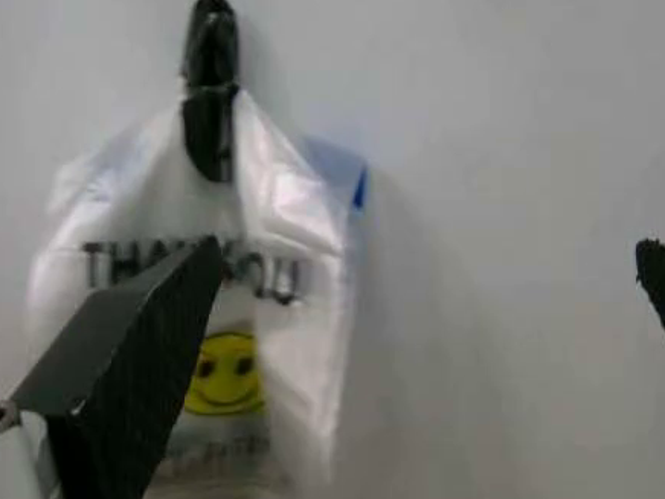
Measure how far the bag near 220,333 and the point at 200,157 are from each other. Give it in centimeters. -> around 12.2 cm
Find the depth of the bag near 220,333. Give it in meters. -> around 0.472 m
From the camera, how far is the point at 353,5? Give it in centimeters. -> around 44.3 cm
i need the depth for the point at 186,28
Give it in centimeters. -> around 46.7 cm
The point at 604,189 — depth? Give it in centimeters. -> around 42.6 cm
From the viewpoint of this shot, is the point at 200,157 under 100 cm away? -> yes
